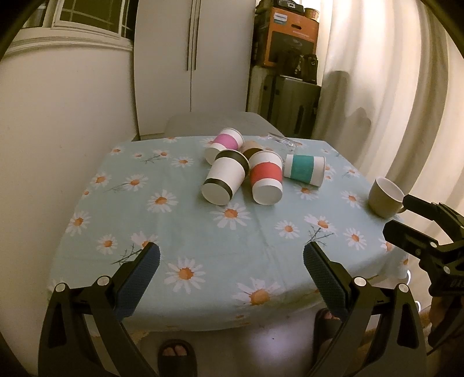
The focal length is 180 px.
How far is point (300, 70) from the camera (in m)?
0.953
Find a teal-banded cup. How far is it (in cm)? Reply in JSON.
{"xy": [308, 169], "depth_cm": 36.5}
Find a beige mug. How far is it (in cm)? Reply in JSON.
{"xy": [385, 195], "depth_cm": 29.2}
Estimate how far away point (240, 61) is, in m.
1.235
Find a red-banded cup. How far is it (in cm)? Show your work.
Pixel: (264, 162)
Edge pixels: (250, 177), (282, 177)
Apparent span = 282 - 250 = 32 px
Physical span ≈ 6.0 cm
Distance = focal length * physical span / apparent span = 180 * 6.0 / 32 = 33.8 cm
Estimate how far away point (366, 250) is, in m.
0.257
